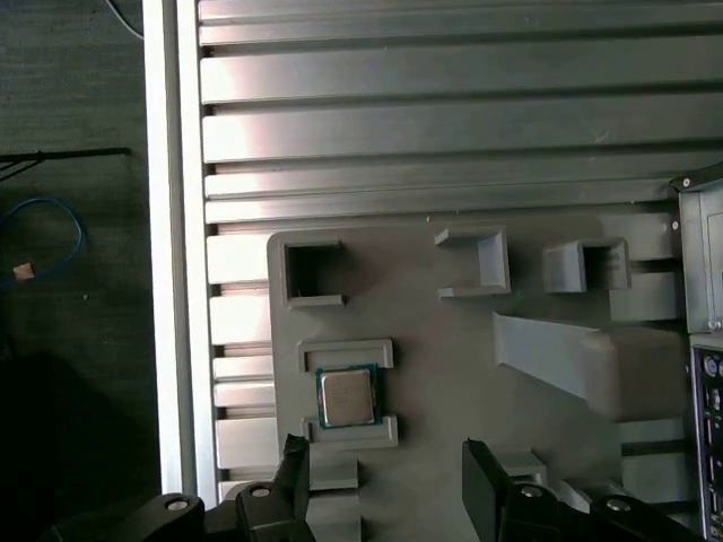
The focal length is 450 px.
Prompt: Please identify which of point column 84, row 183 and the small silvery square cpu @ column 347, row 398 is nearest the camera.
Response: The small silvery square cpu @ column 347, row 398.

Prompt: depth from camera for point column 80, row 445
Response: 112.2 cm.

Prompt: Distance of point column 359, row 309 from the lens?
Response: 28.4 cm.

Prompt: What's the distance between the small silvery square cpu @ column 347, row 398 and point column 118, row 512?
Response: 116.6 cm.

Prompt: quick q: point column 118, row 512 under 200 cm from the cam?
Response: Yep.

